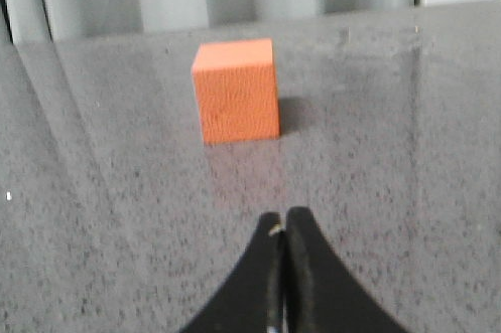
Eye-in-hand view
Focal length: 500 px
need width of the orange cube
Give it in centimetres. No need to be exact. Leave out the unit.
6

